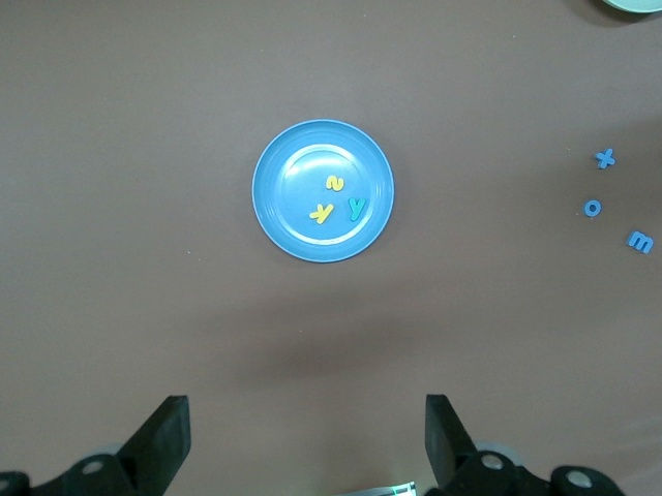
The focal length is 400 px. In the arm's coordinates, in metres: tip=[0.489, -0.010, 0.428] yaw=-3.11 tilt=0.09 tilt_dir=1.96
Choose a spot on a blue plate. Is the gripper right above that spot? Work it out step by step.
Blue plate: at (323, 180)
Where the gripper would land: (317, 245)
Error right in the picture ≈ 0.010 m
Error up in the picture ≈ 0.093 m
Picture right, in the arm's axes = (cos(yaw), sin(yaw)) = (cos(-3.11), sin(-3.11)) = (-1.000, -0.032)
Picture up, in the arm's axes = (-sin(yaw), cos(yaw)) = (0.032, -1.000)
Move = error right × picture right + error up × picture up = 0.010 × (-1.000, -0.032) + 0.093 × (0.032, -1.000) = (-0.007, -0.093) m
Goal = tip + move = (0.489, -0.010) + (-0.007, -0.093) = (0.482, -0.103) m
Distance to move = √((-0.007)² + (-0.093)²) = 0.093 m
Lined up (within 0.02 m)? 0.093 ≥ 0.02, so no
